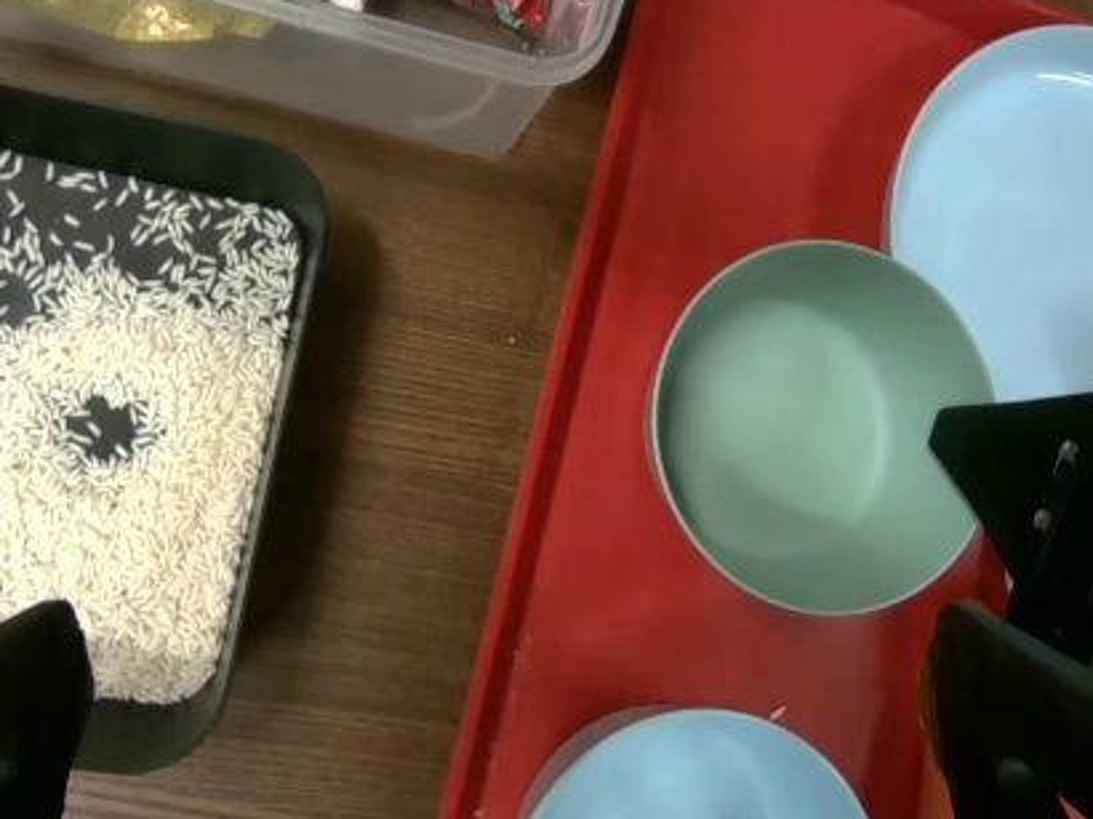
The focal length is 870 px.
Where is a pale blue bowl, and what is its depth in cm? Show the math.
Location: (691, 764)
Opposite edges: (550, 764), (830, 764)
Apparent size = 830 − 550 = 280 px
Actual size ≈ 8.6 cm
Depth = focal length × actual size / apparent size = 870 × 8.6 / 280 = 26.7 cm
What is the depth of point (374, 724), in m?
0.29
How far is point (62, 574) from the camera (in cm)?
27.3
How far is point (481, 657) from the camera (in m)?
0.29
